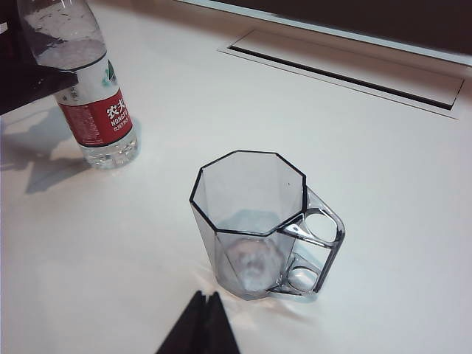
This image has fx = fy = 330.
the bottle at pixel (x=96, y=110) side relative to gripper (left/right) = left
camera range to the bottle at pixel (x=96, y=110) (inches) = 13.4
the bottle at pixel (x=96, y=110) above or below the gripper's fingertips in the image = above
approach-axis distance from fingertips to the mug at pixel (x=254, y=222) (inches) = 6.6
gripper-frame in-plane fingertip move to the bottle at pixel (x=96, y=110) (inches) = 5.6 left and 1.6 down
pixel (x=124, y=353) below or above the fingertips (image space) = below
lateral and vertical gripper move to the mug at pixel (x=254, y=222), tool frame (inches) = 0.7 right and 4.2 down
